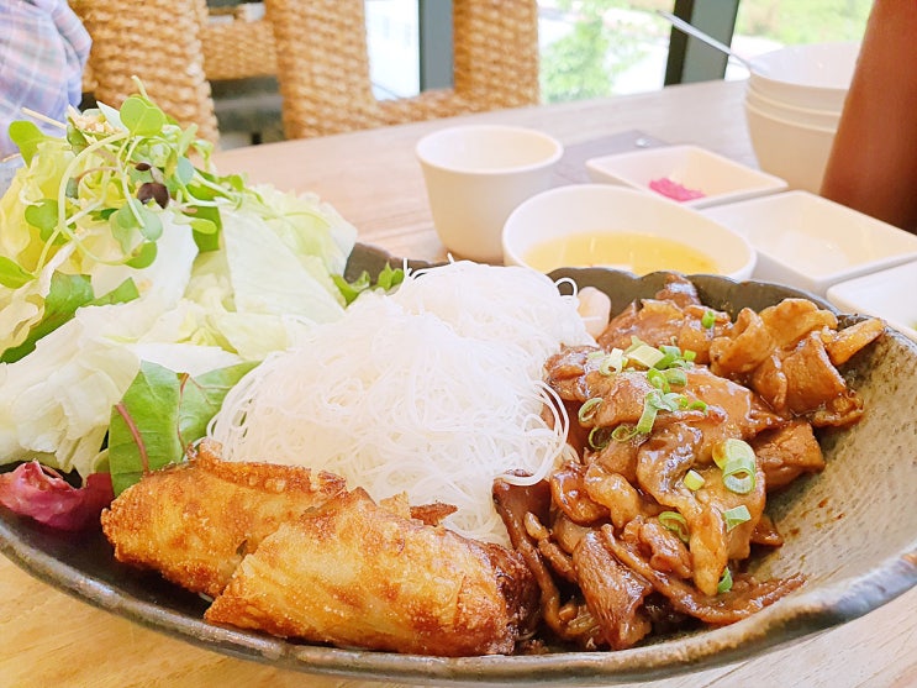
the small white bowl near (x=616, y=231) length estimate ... 9.7 cm
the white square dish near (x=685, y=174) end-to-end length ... 9.2 cm
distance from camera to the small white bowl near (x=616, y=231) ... 47.1 cm
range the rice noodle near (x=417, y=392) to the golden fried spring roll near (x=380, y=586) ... 7.6 cm
